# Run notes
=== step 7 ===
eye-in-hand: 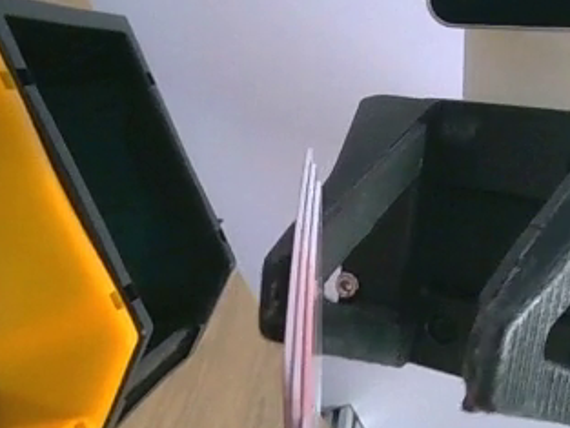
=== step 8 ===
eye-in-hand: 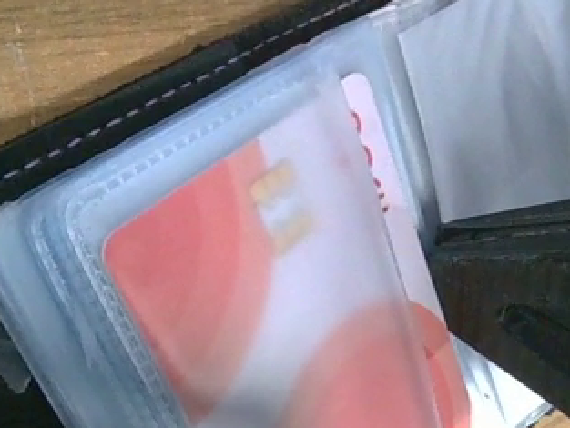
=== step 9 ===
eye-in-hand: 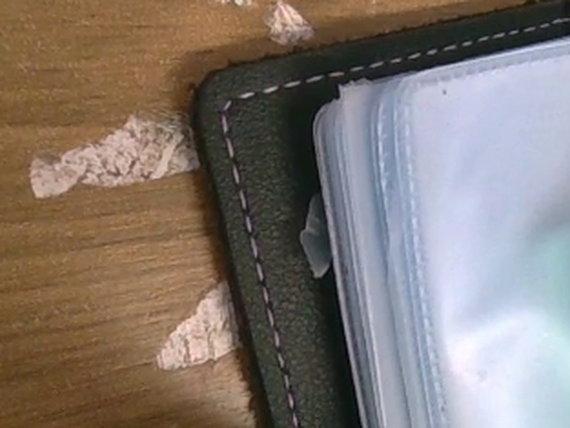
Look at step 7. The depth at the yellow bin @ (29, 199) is 0.262 m.
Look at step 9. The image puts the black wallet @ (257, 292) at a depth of 0.086 m.
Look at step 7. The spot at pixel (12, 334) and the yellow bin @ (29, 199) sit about 0.054 m from each other.
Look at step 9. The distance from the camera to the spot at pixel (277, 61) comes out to 0.085 m.
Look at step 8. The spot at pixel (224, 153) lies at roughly 0.093 m from the camera.
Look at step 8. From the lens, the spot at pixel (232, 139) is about 0.093 m away.
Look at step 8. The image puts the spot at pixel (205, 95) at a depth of 0.101 m.
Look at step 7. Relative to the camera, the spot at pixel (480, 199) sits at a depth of 0.170 m.
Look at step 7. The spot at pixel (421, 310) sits 0.179 m from the camera.
